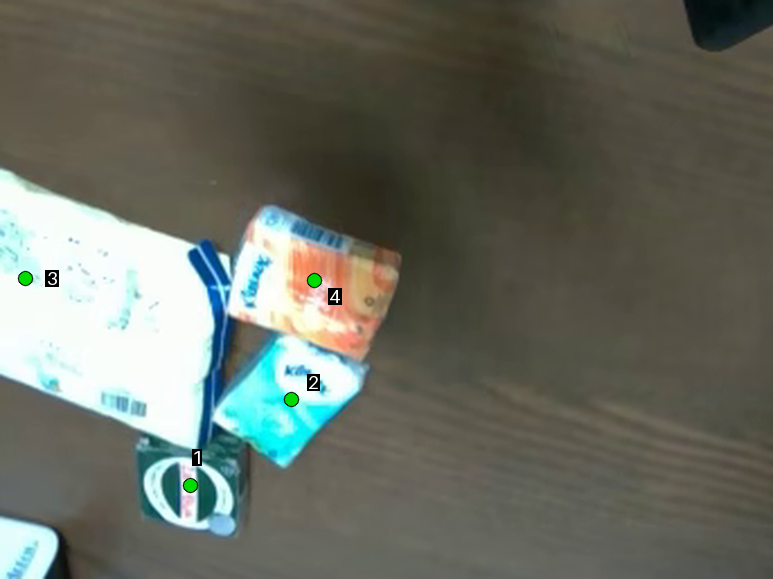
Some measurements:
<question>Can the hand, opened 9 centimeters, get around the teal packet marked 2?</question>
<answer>yes</answer>
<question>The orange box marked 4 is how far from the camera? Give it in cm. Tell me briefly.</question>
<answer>Approximately 34.5 centimeters.</answer>
